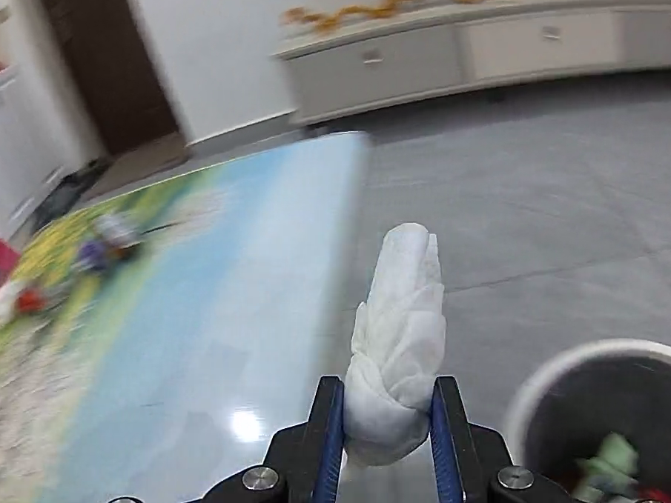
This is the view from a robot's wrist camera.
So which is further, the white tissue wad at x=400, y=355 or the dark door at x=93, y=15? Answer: I think the dark door.
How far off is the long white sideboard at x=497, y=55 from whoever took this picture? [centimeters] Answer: About 143.3 cm from the camera.
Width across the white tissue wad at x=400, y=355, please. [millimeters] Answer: Just about 26 mm.
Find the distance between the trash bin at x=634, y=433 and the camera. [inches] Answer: About 18.9 in from the camera.
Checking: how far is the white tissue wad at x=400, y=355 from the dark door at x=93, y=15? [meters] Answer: Around 2.978 m.
